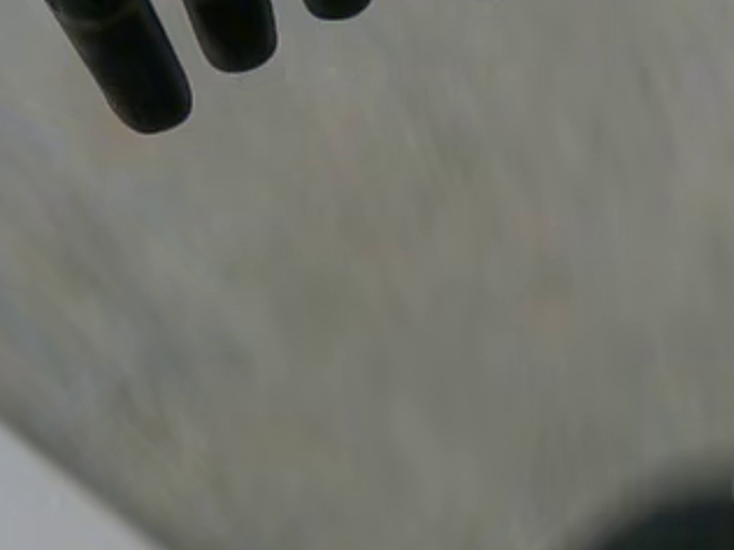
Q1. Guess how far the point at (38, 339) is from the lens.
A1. The depth is 55.9 cm.

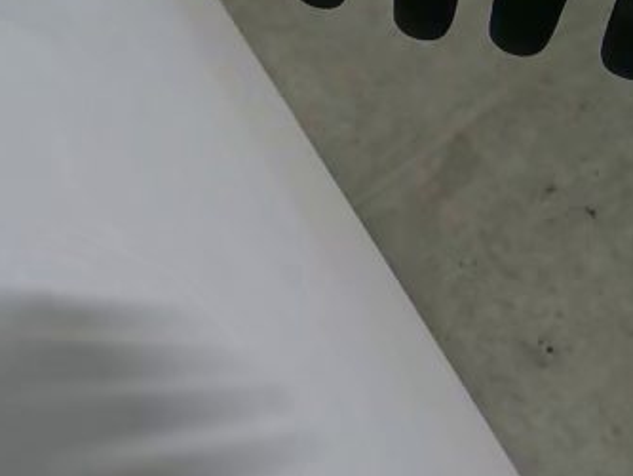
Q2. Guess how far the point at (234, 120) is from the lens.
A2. The depth is 55.6 cm.

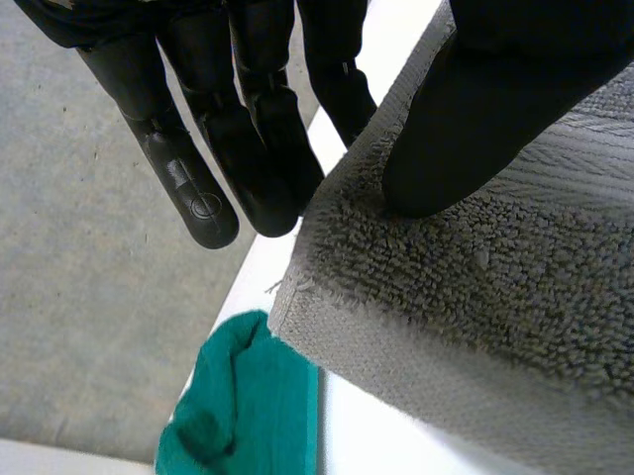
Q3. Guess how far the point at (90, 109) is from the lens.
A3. The depth is 53.3 cm.

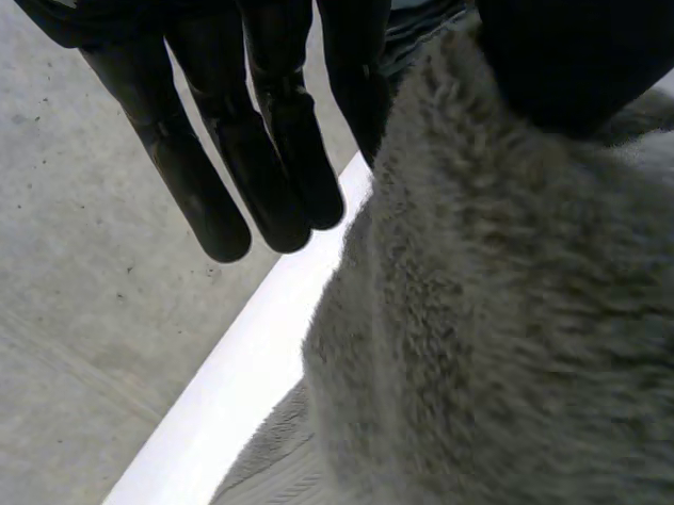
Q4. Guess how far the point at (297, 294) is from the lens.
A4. The depth is 51.3 cm.

